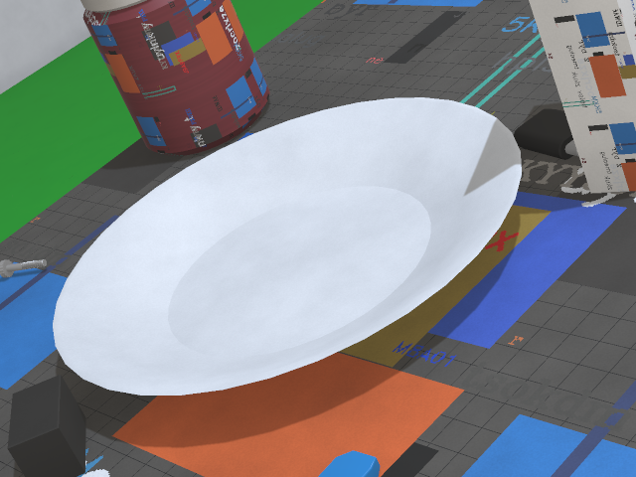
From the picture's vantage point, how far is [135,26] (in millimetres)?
760

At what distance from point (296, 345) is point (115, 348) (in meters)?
0.087

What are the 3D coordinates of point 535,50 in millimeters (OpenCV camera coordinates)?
(117, -101, 755)

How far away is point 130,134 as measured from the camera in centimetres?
272.0

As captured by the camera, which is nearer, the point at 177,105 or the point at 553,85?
the point at 553,85

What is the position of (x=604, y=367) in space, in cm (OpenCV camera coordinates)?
(10.4, 4.7, 51.1)

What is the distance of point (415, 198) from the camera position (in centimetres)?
65.9

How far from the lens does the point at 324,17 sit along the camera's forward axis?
912 millimetres

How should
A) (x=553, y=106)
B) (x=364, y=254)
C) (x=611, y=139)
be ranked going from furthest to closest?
(x=553, y=106), (x=364, y=254), (x=611, y=139)

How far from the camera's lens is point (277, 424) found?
0.556m

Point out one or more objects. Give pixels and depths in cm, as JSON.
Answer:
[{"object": "plug", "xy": [548, 134], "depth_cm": 65.0}, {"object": "block", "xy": [48, 430], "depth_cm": 56.5}]

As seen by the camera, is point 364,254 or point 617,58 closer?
point 617,58

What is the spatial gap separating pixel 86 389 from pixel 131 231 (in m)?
0.102

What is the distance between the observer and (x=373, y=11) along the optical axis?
889 millimetres

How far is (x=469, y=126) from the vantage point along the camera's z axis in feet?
2.167

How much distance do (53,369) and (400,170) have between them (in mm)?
191

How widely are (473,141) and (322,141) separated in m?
0.096

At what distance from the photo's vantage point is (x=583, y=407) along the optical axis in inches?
19.54
